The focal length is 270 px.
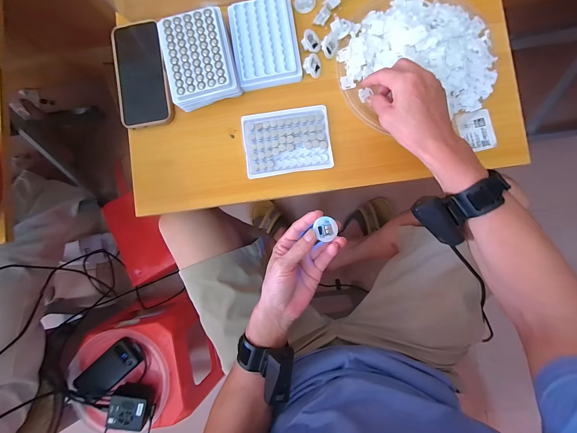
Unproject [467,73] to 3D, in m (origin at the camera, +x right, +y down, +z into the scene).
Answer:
(0.251, -0.200, 0.372)

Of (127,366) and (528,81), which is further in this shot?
(528,81)

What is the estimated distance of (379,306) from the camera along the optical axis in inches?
18.56

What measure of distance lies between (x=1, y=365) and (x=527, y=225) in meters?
0.850

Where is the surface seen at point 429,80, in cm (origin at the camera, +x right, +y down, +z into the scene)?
(16.8, -16.3, 31.7)

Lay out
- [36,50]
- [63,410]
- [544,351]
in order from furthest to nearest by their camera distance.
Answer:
[36,50], [63,410], [544,351]

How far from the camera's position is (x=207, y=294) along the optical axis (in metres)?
0.443

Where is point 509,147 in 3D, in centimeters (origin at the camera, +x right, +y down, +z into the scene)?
(32.5, -10.2, 39.1)

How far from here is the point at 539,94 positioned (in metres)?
0.719

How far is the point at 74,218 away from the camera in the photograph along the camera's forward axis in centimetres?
78.5

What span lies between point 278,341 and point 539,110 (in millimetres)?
929

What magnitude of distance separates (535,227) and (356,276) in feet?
1.861

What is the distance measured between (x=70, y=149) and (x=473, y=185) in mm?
1066

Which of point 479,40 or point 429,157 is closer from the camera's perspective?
point 429,157

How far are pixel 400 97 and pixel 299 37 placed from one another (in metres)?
0.195

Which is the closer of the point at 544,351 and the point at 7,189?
the point at 544,351

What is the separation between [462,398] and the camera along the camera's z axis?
30.32 inches

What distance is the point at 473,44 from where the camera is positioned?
377mm

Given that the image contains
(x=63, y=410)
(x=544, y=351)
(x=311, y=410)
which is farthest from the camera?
(x=63, y=410)

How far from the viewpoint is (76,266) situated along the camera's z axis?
0.799m

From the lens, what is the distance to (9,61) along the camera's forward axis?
675 mm

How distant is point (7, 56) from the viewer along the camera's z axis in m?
0.662

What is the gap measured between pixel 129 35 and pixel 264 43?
0.714ft
